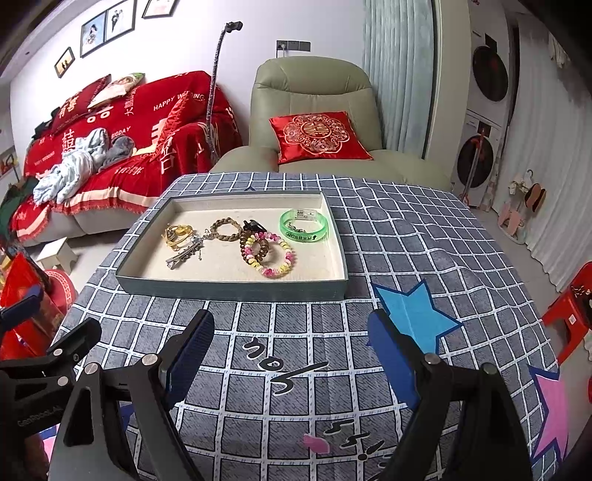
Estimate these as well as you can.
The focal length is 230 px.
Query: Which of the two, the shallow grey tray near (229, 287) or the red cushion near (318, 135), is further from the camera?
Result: The red cushion
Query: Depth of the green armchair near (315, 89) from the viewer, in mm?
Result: 1061 mm
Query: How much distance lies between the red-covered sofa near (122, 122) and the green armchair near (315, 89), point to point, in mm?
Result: 1373 mm
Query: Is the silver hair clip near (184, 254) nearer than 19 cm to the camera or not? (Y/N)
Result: N
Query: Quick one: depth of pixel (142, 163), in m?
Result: 0.94 m
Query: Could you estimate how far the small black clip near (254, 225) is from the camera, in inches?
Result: 13 in
